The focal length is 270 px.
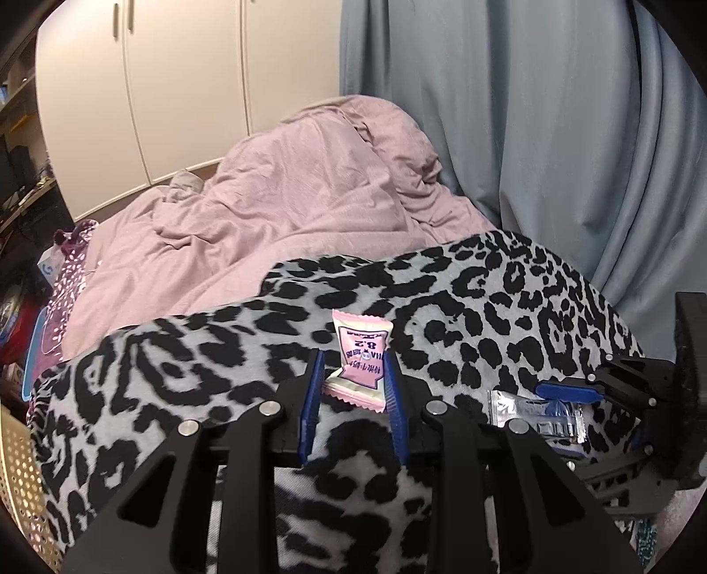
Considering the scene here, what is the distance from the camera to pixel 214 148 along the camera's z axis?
2.888ft

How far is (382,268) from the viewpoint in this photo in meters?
0.266

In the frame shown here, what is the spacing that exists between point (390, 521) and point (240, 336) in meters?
0.171

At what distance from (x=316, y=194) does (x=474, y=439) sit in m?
0.624

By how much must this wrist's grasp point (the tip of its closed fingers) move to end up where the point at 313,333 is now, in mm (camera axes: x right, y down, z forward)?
(-29, 0, 81)

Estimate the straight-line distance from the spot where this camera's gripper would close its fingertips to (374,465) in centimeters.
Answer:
7.8

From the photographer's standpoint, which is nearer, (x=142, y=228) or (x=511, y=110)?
(x=511, y=110)

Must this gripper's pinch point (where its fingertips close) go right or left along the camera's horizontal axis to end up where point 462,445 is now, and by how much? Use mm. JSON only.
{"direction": "right", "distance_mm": 30}

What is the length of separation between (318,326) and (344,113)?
0.902 meters

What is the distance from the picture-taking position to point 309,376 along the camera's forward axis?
99mm

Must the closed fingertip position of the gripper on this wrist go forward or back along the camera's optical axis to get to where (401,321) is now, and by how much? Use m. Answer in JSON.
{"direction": "forward", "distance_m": 0.092}

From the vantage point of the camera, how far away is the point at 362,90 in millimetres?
911

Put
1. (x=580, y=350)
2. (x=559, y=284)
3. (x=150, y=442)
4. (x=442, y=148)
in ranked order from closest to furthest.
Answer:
(x=150, y=442) < (x=580, y=350) < (x=559, y=284) < (x=442, y=148)

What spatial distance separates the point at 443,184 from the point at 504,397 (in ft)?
2.509

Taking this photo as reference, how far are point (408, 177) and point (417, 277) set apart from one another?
0.560 meters

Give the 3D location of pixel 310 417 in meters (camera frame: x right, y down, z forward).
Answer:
(-0.013, 0.042, 0.081)

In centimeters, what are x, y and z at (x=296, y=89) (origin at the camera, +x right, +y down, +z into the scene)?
(-21.8, -79.2, 85.1)

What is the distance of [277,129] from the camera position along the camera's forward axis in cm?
72.5

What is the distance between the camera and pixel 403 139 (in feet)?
2.329

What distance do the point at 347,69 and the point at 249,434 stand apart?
1190 mm

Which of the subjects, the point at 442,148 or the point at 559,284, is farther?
the point at 442,148

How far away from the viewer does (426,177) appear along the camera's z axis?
0.753 meters

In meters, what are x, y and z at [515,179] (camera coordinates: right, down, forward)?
(0.349, -0.234, 0.466)

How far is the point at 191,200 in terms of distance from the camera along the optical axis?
0.647 metres

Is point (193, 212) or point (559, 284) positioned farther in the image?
point (193, 212)

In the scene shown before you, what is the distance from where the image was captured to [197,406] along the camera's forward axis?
16.0 cm

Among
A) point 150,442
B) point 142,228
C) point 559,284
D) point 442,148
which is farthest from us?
point 442,148
